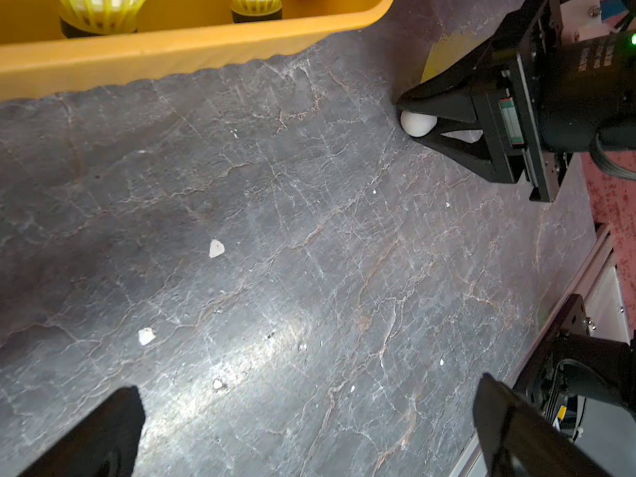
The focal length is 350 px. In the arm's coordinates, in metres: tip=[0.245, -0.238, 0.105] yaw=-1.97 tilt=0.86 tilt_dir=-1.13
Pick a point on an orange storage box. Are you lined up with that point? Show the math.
Orange storage box: pixel (188, 37)
Where the gripper would land, going straight down: (191, 337)
Error right in the picture ≈ -0.030 m
Error up in the picture ≈ 0.101 m
Picture right, in the arm's axes = (cos(yaw), sin(yaw)) = (cos(-1.97), sin(-1.97)) = (-0.389, -0.921)
Picture up, in the arm's axes = (-sin(yaw), cos(yaw)) = (0.921, -0.389)
Move = error right × picture right + error up × picture up = -0.030 × (-0.389, -0.921) + 0.101 × (0.921, -0.389) = (0.105, -0.012) m
Goal = tip + move = (0.245, -0.238) + (0.105, -0.012) = (0.350, -0.250) m
Length of the move = √(0.105² + (-0.012)²) = 0.106 m
Lined up (within 0.02 m)? 0.106 ≥ 0.02, so no
